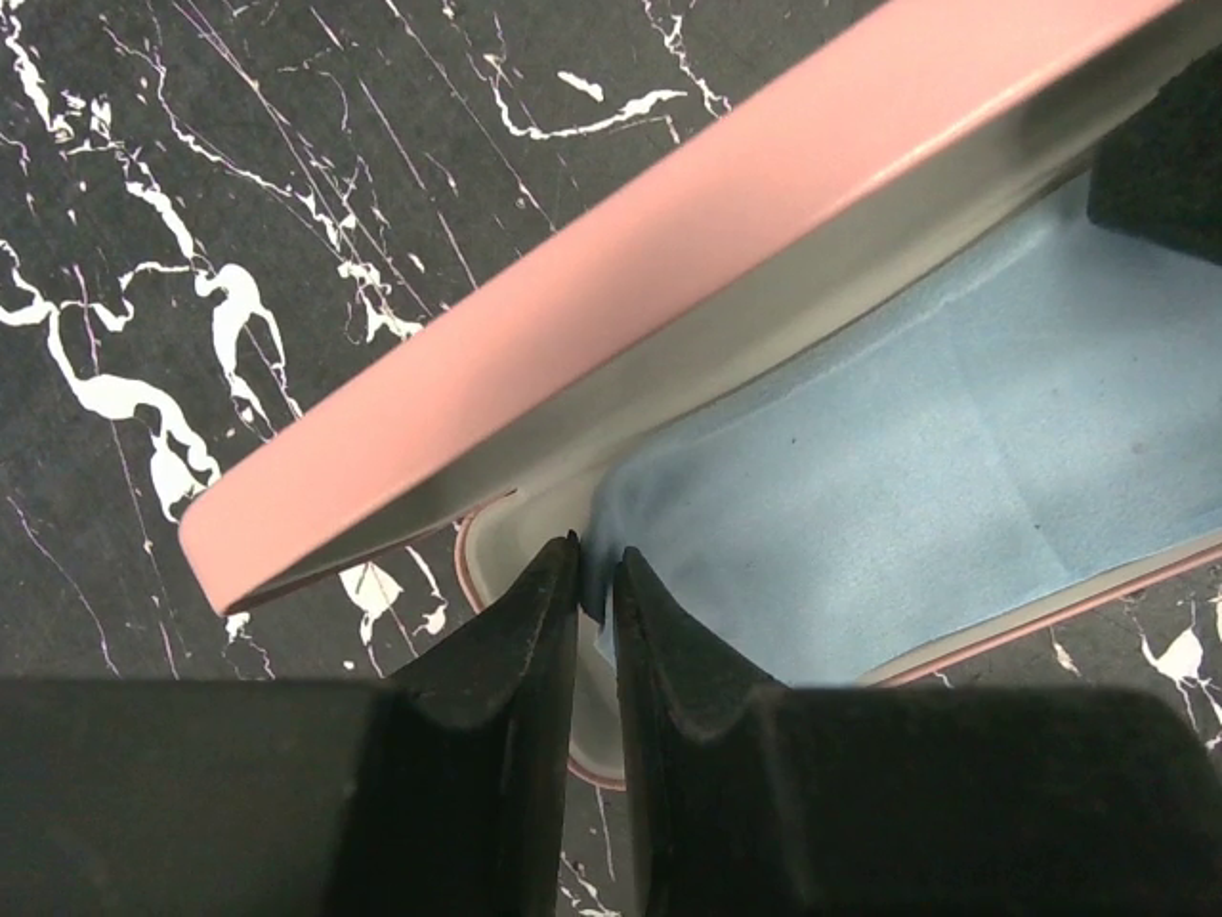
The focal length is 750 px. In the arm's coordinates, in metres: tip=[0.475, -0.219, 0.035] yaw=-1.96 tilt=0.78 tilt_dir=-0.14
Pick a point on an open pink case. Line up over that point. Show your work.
Open pink case: pixel (632, 327)
Going straight down, the gripper lands at: (594, 552)
Offset right in the picture ≈ 0.021 m
Offset up in the picture ≈ 0.041 m
Picture right, in the arm's axes = (cos(yaw), sin(yaw)) = (cos(-1.96), sin(-1.96)) = (-0.379, -0.925)
Picture up, in the arm's axes = (-sin(yaw), cos(yaw)) = (0.925, -0.379)
Move = offset right * picture right + offset up * picture up = 0.021 * (-0.379, -0.925) + 0.041 * (0.925, -0.379) = (0.030, -0.035) m
New position = tip + move = (0.475, -0.219) + (0.030, -0.035) = (0.505, -0.254) m
Length of the move = sqrt(0.030^2 + (-0.035)^2) = 0.046 m
Already lined up (within 0.02 m)? 0.046 >= 0.02, so no
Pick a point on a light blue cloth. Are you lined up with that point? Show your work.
Light blue cloth: pixel (919, 461)
Going straight down, the gripper lands at: (594, 552)
Offset right in the picture ≈ 0.062 m
Offset up in the picture ≈ 0.021 m
Picture right, in the arm's axes = (cos(yaw), sin(yaw)) = (cos(-1.96), sin(-1.96)) = (-0.379, -0.925)
Picture up, in the arm's axes = (-sin(yaw), cos(yaw)) = (0.925, -0.379)
Move = offset right * picture right + offset up * picture up = 0.062 * (-0.379, -0.925) + 0.021 * (0.925, -0.379) = (-0.004, -0.065) m
New position = tip + move = (0.475, -0.219) + (-0.004, -0.065) = (0.471, -0.284) m
Length of the move = sqrt((-0.004)^2 + (-0.065)^2) = 0.065 m
Lined up (within 0.02 m)? 0.065 >= 0.02, so no
